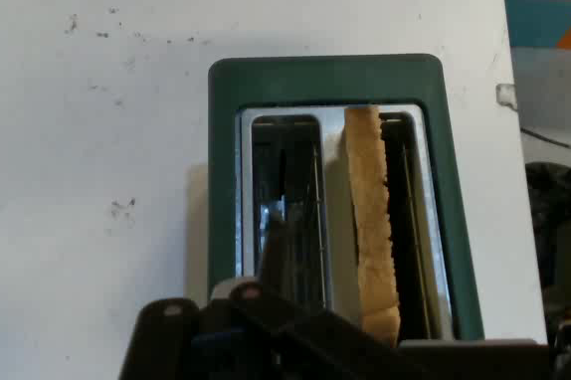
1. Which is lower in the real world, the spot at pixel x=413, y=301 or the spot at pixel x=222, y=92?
The spot at pixel x=413, y=301
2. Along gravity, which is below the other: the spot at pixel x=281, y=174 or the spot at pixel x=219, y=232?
The spot at pixel x=281, y=174
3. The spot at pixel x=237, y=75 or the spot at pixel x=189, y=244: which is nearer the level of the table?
The spot at pixel x=189, y=244
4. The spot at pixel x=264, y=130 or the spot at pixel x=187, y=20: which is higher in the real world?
The spot at pixel x=264, y=130
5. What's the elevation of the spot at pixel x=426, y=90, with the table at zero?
16 centimeters
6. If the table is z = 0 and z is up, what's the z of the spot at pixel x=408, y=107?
16 centimeters
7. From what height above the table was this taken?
43 centimeters
